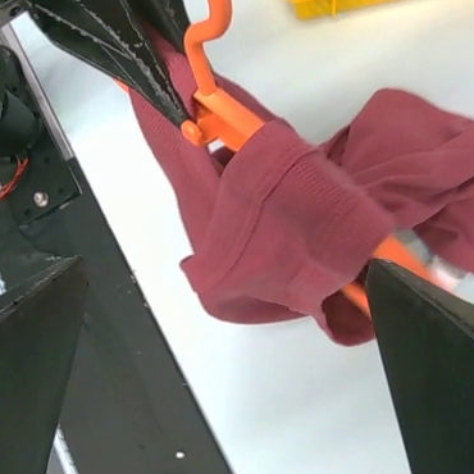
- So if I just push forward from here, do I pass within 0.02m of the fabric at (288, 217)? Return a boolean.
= false
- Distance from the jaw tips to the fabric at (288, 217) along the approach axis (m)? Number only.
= 0.039
